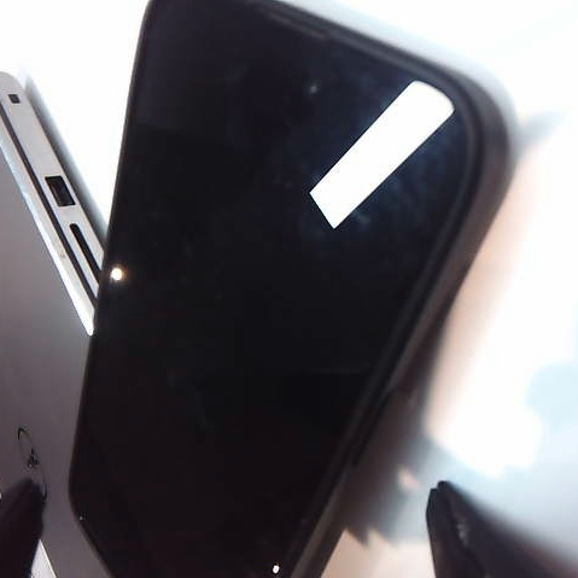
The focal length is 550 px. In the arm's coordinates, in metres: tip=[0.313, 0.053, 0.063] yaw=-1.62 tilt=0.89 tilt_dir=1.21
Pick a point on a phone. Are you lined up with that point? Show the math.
Phone: pixel (313, 175)
Spot straight below the gripper: (291, 474)
Gap right in the picture ~ 0.000 m
Gap up in the picture ~ 0.055 m
Picture right, in the arm's axes = (cos(yaw), sin(yaw)) = (cos(-1.62), sin(-1.62)) = (-0.049, -0.999)
Picture up, in the arm's axes = (-sin(yaw), cos(yaw)) = (0.999, -0.049)
Move = gap right * picture right + gap up * picture up = 0.000 * (-0.049, -0.999) + 0.055 * (0.999, -0.049) = (0.055, -0.003) m
Target = tip + move = (0.313, 0.053) + (0.055, -0.003) = (0.368, 0.050) m
Length of the move = sqrt(0.055**2 + (-0.003)**2) = 0.055 m
Lined up (within 0.02 m)? 0.055 >= 0.02, so no
